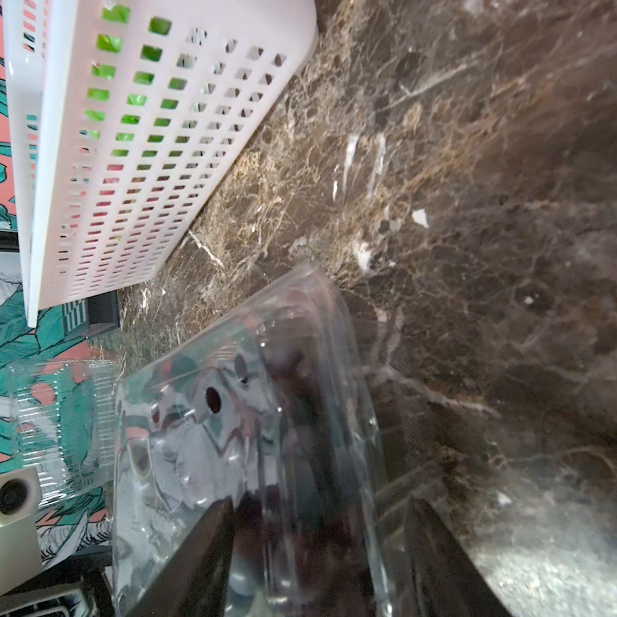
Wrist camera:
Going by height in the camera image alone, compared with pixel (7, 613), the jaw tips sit higher.
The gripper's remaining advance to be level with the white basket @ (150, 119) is 4.3 in.
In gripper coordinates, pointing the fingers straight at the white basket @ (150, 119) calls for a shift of 2.9 in to the left and 3.7 in up.
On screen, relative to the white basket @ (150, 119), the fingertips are lower.
